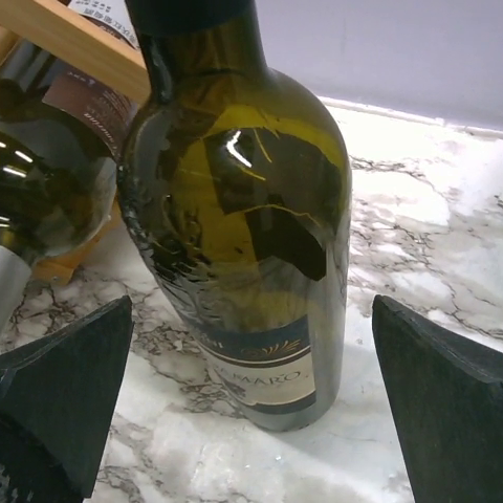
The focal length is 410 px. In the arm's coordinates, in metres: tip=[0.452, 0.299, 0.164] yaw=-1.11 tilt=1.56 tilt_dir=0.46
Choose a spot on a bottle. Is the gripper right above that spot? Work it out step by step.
Bottle: at (234, 175)
Spot straight below the gripper: (250, 308)
Error right in the picture ≈ 0.006 m (measured parallel to the ground, though from here the point appears left of the landing spot)
Error up in the picture ≈ -0.001 m
Picture right, in the arm's axes = (cos(yaw), sin(yaw)) = (cos(-1.11), sin(-1.11)) = (0.445, -0.896)
Picture up, in the arm's axes = (-sin(yaw), cos(yaw)) = (0.896, 0.445)
Move = error right × picture right + error up × picture up = 0.006 × (0.445, -0.896) + (-0.001) × (0.896, 0.445) = (0.002, -0.006) m
Target = tip + move = (0.452, 0.299) + (0.002, -0.006) = (0.454, 0.293) m
Length of the move = √(0.002² + (-0.006)²) = 0.006 m
Lined up (within 0.02 m)? 0.006 < 0.02, so yes
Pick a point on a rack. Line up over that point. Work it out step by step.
Rack: at (40, 21)
Spot straight below the gripper: (250, 308)
Error right in the picture ≈ -0.079 m
Error up in the picture ≈ 0.102 m
Picture right, in the arm's axes = (cos(yaw), sin(yaw)) = (cos(-1.11), sin(-1.11)) = (0.445, -0.896)
Picture up, in the arm's axes = (-sin(yaw), cos(yaw)) = (0.896, 0.445)
Move = error right × picture right + error up × picture up = -0.079 × (0.445, -0.896) + 0.102 × (0.896, 0.445) = (0.056, 0.116) m
Target = tip + move = (0.452, 0.299) + (0.056, 0.116) = (0.508, 0.415) m
Length of the move = √(0.056² + 0.116²) = 0.129 m
Lined up to begin with (within 0.02 m)? 0.129 ≥ 0.02, so no
